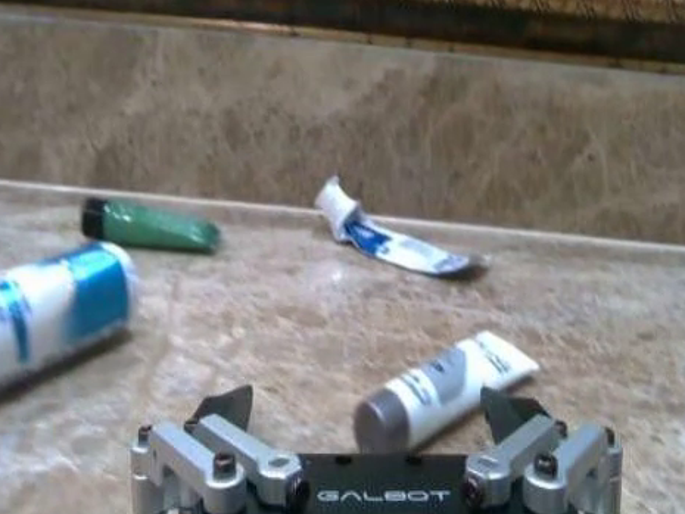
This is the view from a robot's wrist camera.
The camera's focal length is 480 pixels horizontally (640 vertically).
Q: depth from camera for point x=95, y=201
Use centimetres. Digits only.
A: 36.1
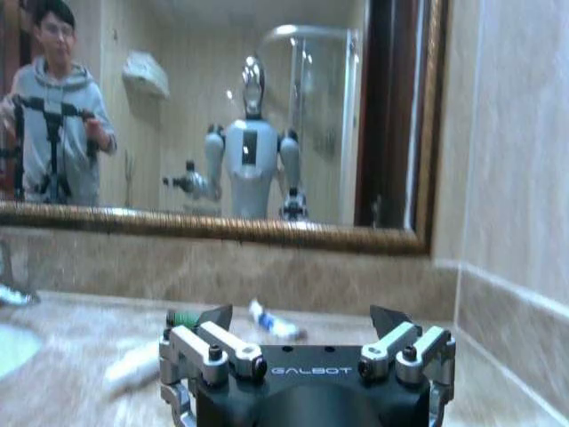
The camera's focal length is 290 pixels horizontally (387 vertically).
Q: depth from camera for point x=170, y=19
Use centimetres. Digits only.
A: 298.7
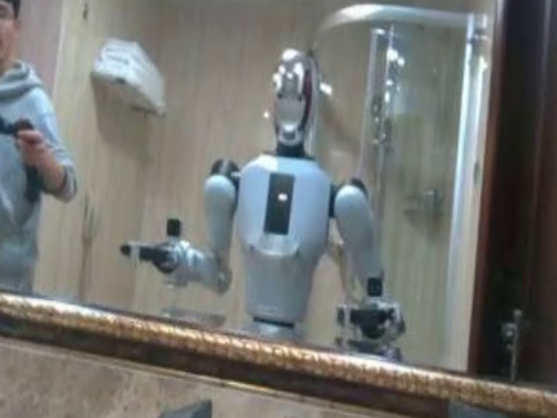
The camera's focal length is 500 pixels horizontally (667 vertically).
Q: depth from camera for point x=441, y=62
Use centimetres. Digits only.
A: 239.1
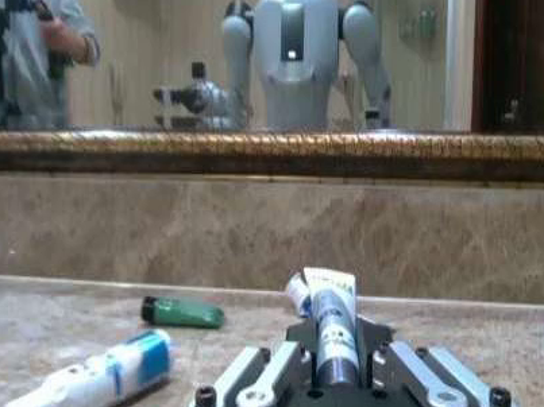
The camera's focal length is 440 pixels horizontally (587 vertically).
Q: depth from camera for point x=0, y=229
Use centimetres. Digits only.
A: 73.7
